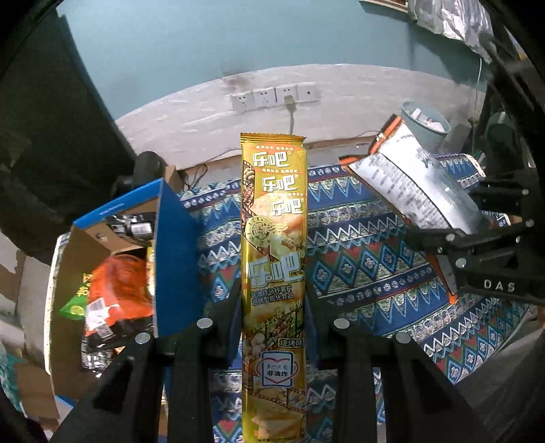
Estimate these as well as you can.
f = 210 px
**Question:** Find the distance between the orange snack bag seen at (116, 293) and the camera. In centimetres, please. Tell me briefly.
**Answer:** Looks like 17.6 cm.

**Question:** need distance point (117, 101) to the long yellow chip pack seen at (273, 255)
In centimetres, please. Tell me briefly.
**Answer:** Roughly 91.9 cm in a straight line.

**Question:** Tell me how far into the scene the grey bin seen at (426, 126) sits, measured from the camera. In centimetres, please. Tell me briefly.
**Answer:** Depth: 56.3 cm.

**Question:** Ranking the long yellow chip pack seen at (273, 255) and the blue cardboard box seen at (170, 259) by distance from the camera, which comes out farther? Tell me briefly.
**Answer:** The blue cardboard box is further away.

**Question:** between point (117, 101) and point (212, 235) which is further from camera
Tell me briefly.
**Answer:** I'd go with point (117, 101).

**Question:** Could you tell me how far apart point (96, 258) and the blue cardboard box seen at (170, 259) really are? In centimetres, please. Tell me briefly.
**Answer:** Best guess: 24.1 cm.

